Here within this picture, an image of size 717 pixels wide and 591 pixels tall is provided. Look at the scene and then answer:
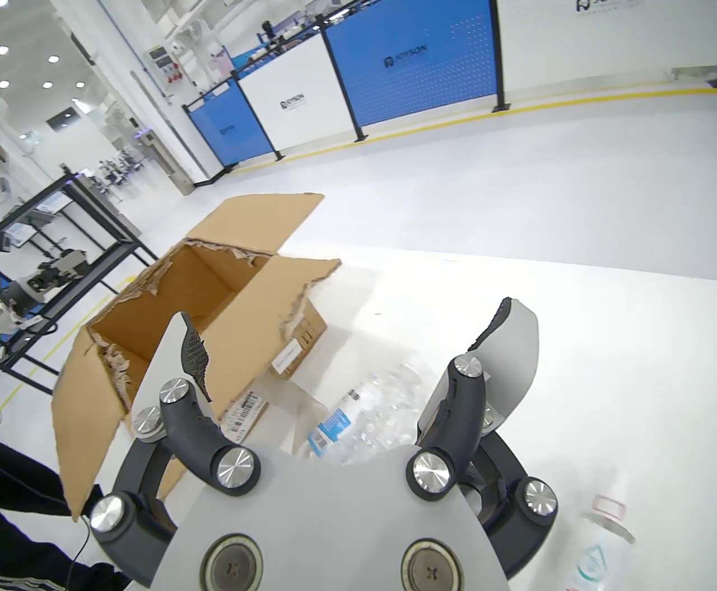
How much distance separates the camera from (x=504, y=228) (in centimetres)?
129.4

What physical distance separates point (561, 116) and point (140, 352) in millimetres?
2709

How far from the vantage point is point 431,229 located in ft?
4.933

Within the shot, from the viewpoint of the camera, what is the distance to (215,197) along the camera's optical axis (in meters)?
3.605

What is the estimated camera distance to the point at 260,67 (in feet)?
9.545

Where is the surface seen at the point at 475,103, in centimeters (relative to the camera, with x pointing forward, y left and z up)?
(225.4, -120.4, 164.1)

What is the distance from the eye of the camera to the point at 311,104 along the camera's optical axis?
298.2cm

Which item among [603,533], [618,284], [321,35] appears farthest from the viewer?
[321,35]

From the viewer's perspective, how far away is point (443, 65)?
7.069 feet

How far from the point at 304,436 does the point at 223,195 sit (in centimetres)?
382.1

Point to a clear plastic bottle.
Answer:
(376, 403)

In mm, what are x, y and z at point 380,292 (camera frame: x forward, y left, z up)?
(453, -65, -6)

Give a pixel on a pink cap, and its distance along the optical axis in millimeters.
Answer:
(609, 508), 170 millimeters

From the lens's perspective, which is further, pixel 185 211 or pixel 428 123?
pixel 185 211

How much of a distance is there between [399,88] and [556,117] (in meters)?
1.373

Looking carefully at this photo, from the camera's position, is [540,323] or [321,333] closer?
[540,323]

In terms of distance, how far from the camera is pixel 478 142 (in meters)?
1.965

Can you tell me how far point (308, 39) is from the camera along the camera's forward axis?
97.37 inches

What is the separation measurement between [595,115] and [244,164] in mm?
4316
